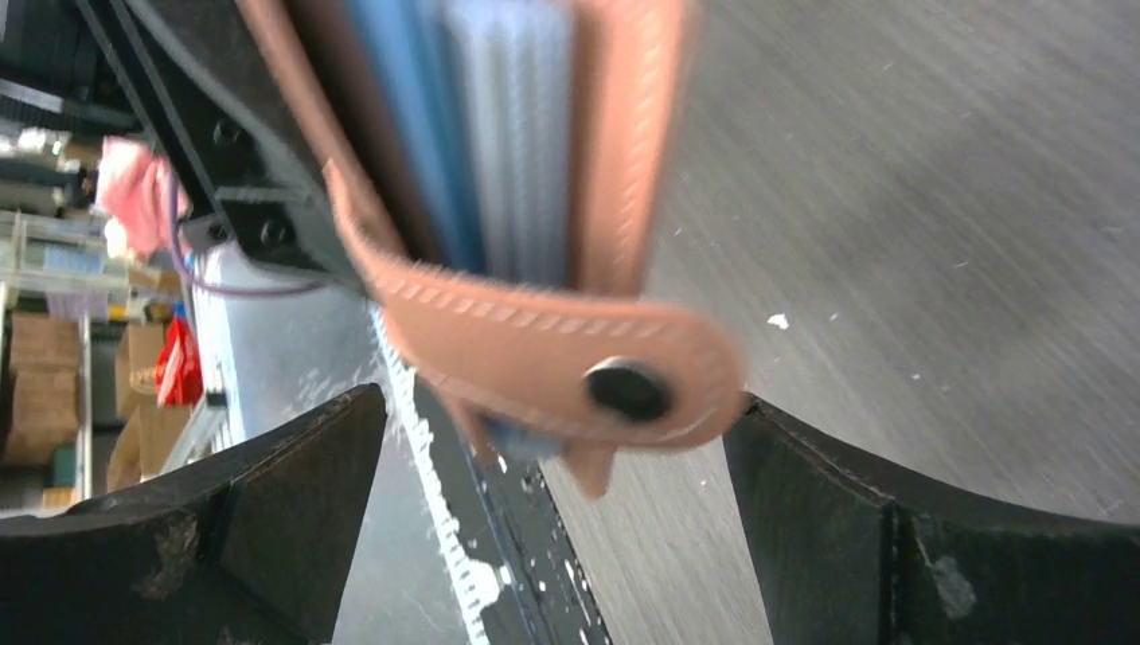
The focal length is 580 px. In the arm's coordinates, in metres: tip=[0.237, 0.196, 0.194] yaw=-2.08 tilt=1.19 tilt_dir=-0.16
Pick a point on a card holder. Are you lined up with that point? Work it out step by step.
Card holder: at (559, 336)
Spot straight below the gripper: (796, 416)
Gap right in the picture: about 0.054 m (as if seen from straight overhead; perspective puts the point's pixel left of the landing spot)
Gap up in the picture: about 0.003 m
Picture right, in the arm's axes = (cos(yaw), sin(yaw)) = (cos(-2.08), sin(-2.08)) = (-0.487, -0.873)
Picture up, in the arm's axes = (-sin(yaw), cos(yaw)) = (0.873, -0.487)
Move = gap right * picture right + gap up * picture up = 0.054 * (-0.487, -0.873) + 0.003 * (0.873, -0.487) = (-0.024, -0.049) m
Goal = tip + move = (0.237, 0.196) + (-0.024, -0.049) = (0.213, 0.147) m
Length of the move = sqrt((-0.024)^2 + (-0.049)^2) = 0.055 m
Lined up (within 0.02 m)? 0.055 >= 0.02, so no
